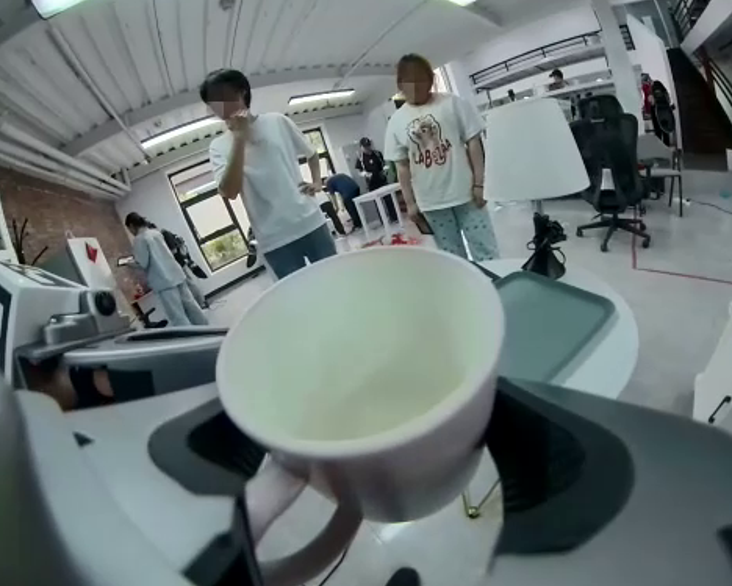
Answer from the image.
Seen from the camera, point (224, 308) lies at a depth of 123.8 inches.
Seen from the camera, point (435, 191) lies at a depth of 45.2 inches.
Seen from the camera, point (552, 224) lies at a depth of 15.6 inches.
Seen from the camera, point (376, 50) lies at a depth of 93.1 inches.
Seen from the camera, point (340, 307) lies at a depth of 3.8 inches.
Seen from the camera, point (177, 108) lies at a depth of 72.7 inches.
